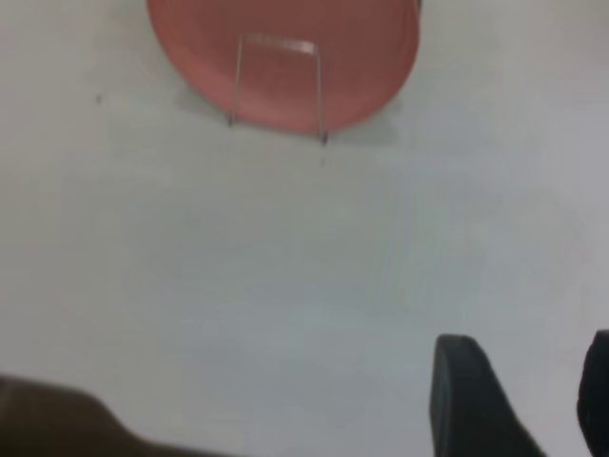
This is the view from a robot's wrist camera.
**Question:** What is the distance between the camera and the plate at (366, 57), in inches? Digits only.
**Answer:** 19.0

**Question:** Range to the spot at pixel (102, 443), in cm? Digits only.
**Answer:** 38.8

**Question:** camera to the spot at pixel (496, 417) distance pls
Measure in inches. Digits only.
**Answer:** 3.5

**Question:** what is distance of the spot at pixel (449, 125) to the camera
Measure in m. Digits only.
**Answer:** 0.527

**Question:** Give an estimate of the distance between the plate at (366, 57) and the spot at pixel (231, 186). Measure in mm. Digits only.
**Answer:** 155

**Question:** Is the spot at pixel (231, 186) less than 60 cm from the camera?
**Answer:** yes

